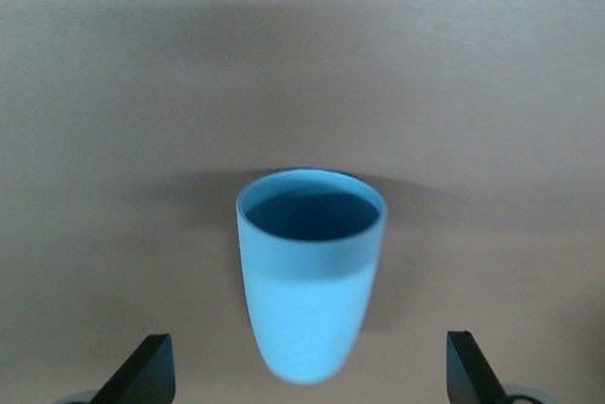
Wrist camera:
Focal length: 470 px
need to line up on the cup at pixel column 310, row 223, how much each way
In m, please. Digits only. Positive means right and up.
[-0.007, +0.015]
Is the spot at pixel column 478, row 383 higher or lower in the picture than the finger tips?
lower
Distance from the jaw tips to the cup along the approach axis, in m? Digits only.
0.119
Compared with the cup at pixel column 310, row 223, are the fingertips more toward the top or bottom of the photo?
bottom
